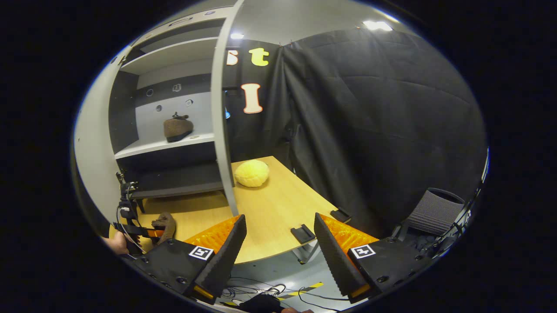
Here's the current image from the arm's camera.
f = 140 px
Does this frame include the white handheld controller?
no
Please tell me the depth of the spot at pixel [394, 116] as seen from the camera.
around 0.513 metres
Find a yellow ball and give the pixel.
[251, 173]
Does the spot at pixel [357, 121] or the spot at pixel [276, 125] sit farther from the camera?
the spot at pixel [276, 125]
